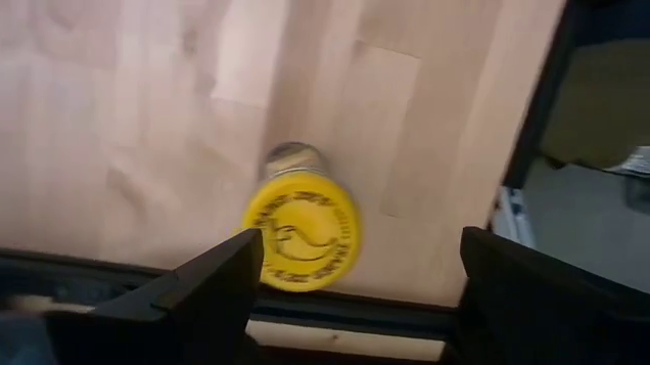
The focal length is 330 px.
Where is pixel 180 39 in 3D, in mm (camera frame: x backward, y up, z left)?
(-202, 87, 88)

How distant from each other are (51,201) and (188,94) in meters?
0.115

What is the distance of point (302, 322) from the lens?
24.2cm

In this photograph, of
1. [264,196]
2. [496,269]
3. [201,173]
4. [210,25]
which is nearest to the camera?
[496,269]

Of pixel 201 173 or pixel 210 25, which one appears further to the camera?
pixel 201 173

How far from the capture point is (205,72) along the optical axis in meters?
0.209

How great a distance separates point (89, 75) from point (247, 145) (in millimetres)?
102

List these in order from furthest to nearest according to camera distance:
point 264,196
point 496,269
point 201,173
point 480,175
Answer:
1. point 480,175
2. point 201,173
3. point 264,196
4. point 496,269

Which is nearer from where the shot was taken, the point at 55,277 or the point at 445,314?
the point at 55,277

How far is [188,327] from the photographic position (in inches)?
2.57

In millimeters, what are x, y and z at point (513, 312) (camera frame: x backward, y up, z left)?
(-79, -31, -46)

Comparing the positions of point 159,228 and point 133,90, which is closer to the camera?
point 133,90

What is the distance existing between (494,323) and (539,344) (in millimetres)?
16

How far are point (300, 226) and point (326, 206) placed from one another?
1.3 cm

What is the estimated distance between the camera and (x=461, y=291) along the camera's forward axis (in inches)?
10.86

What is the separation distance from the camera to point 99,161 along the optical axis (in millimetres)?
213

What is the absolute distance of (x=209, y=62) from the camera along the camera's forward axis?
0.207 meters

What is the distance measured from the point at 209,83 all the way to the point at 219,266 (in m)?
0.164

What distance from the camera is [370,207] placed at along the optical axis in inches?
9.67

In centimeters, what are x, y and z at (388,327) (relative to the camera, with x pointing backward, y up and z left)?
(-25.4, -11.2, -4.9)

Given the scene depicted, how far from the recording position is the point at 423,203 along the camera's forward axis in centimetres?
25.1

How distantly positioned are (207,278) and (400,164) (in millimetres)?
190

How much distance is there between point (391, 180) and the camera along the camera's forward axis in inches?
9.55
